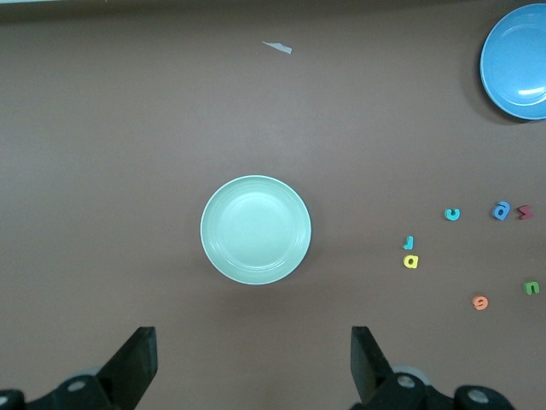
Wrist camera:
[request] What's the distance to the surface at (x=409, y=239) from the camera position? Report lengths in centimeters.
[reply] Approx. 61.8 cm
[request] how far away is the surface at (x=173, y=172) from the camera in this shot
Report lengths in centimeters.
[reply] Approx. 60.9 cm
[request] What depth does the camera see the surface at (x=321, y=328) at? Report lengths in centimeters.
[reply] Approx. 63.3 cm
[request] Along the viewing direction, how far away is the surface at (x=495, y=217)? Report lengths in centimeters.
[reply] Approx. 61.8 cm
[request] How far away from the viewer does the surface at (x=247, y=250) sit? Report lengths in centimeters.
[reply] Approx. 61.4 cm
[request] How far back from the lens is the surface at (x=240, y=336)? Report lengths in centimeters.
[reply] Approx. 63.3 cm
